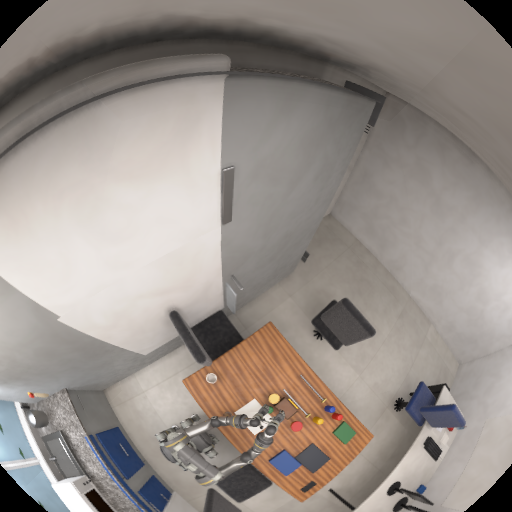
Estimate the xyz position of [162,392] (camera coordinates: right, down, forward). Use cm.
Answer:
(-113.1, 165.2, 182.3)

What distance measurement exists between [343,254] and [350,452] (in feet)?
9.98

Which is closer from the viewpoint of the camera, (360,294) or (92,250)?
(92,250)

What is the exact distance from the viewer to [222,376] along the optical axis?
57.76 inches

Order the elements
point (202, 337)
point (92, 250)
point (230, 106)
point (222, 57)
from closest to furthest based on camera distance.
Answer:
point (222, 57)
point (230, 106)
point (92, 250)
point (202, 337)

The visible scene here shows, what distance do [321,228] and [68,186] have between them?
12.249 feet

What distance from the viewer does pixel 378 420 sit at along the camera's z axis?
1770mm

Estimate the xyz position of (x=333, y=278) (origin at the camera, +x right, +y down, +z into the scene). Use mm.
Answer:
(1252, 364, 3034)

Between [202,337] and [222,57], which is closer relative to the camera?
[222,57]

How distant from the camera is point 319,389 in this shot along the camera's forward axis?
1.47 meters

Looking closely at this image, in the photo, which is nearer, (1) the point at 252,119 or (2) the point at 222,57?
(2) the point at 222,57

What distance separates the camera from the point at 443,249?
7.055 ft

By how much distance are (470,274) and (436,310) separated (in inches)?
41.54

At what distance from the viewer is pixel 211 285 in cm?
147.6

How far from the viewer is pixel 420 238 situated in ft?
8.08

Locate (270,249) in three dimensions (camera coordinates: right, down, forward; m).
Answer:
(0.125, -0.056, 1.710)

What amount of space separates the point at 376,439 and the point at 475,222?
339.1cm

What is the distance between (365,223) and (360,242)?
1.441 ft

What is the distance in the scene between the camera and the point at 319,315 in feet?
6.89

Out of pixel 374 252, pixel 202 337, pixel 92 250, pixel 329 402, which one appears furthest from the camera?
pixel 374 252

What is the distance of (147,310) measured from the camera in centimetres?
112.3

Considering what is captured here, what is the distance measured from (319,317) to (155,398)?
7.272 feet

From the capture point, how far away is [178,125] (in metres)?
0.48
